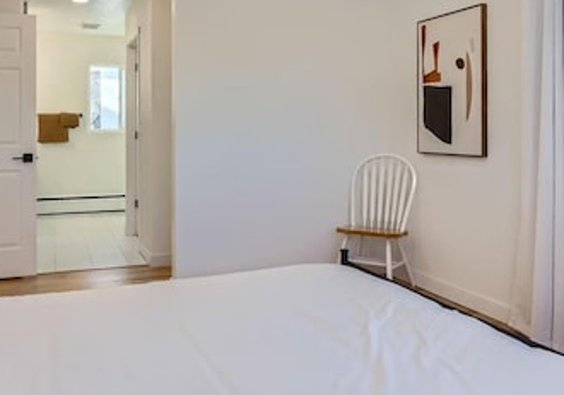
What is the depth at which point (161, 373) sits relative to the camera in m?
1.27

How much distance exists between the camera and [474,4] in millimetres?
3342

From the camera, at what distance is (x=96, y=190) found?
24.9 ft

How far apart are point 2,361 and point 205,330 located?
19.6 inches

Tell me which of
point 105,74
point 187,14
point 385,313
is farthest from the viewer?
point 105,74

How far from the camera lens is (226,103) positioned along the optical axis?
3797 mm

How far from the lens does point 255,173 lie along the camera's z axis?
12.9 feet

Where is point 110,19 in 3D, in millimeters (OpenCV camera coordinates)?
(-2104, -2173, 6371)

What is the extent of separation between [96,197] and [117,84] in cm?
164

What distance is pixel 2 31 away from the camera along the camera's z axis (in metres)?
3.93

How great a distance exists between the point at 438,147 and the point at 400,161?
14.0 inches

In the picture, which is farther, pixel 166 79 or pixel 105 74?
pixel 105 74

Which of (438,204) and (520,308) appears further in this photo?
(438,204)

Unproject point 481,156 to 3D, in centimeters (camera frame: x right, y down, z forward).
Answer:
(122, -26, 340)

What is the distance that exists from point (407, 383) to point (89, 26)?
21.9 feet

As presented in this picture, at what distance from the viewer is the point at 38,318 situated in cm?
162

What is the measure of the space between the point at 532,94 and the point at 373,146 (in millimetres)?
1526

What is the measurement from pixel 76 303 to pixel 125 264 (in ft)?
9.73

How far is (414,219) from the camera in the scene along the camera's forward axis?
406cm

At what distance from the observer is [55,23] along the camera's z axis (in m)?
6.50

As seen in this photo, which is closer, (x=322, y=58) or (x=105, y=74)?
(x=322, y=58)

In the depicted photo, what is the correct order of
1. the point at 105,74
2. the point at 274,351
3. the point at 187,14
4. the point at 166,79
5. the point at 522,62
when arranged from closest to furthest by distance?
the point at 274,351 → the point at 522,62 → the point at 187,14 → the point at 166,79 → the point at 105,74

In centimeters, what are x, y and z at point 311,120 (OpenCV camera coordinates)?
(22, -59, 408)
